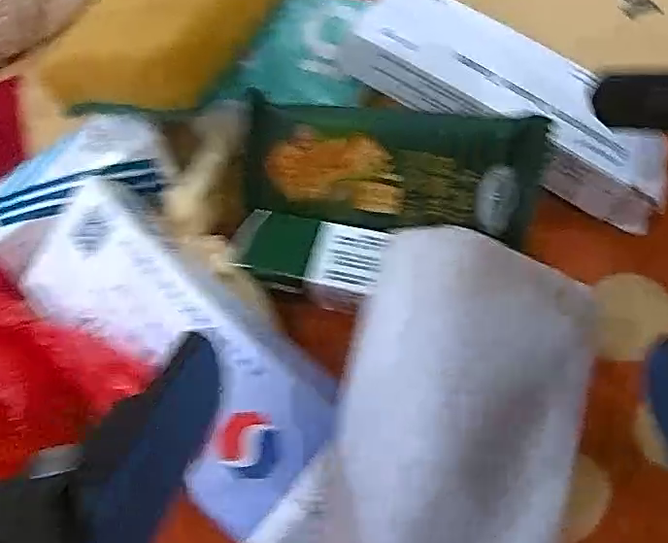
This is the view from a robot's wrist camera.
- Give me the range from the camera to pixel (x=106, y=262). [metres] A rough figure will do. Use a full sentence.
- The range from the camera to pixel (x=106, y=262) is 0.17m.
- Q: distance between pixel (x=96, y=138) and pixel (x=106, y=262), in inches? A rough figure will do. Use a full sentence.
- The vector from pixel (x=96, y=138) to pixel (x=106, y=262) has a length of 2in.
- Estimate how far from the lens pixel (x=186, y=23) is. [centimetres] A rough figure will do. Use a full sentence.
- Seen from the camera, pixel (x=186, y=23) lies at a depth of 16cm.
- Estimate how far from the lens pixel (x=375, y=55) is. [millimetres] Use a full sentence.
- The camera sees pixel (x=375, y=55) at a depth of 187mm.
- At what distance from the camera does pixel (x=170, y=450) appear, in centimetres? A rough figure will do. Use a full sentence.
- In this image, the depth of pixel (x=170, y=450) is roughly 9cm.
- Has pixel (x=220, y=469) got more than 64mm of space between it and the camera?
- yes
